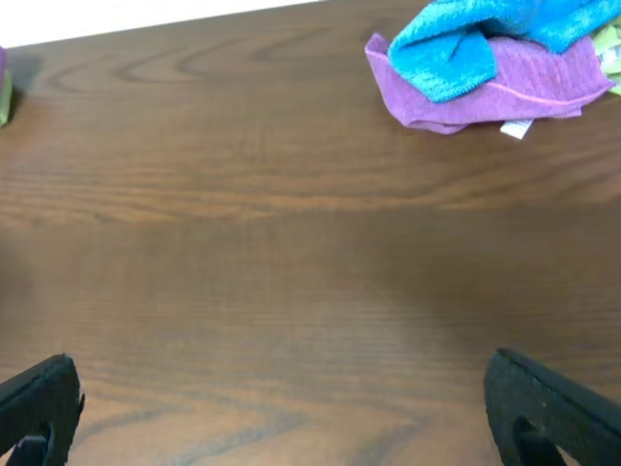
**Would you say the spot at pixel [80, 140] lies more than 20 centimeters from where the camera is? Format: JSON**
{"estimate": true}

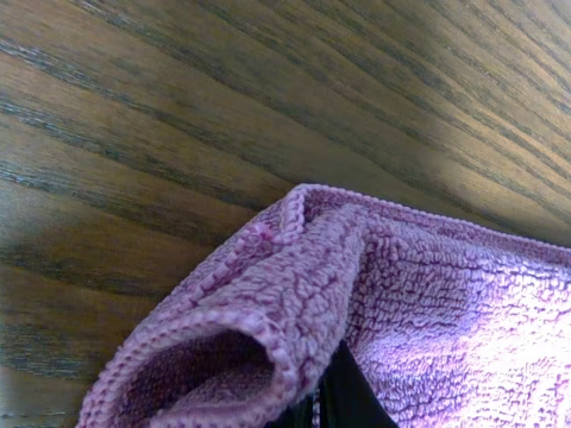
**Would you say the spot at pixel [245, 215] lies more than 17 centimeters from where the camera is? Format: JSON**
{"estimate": false}

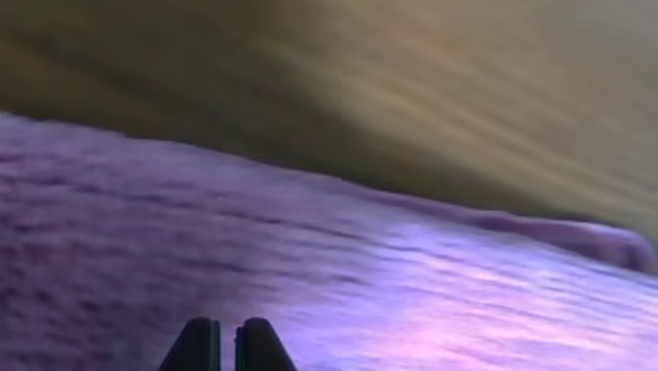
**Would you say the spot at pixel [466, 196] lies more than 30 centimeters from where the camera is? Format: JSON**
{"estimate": false}

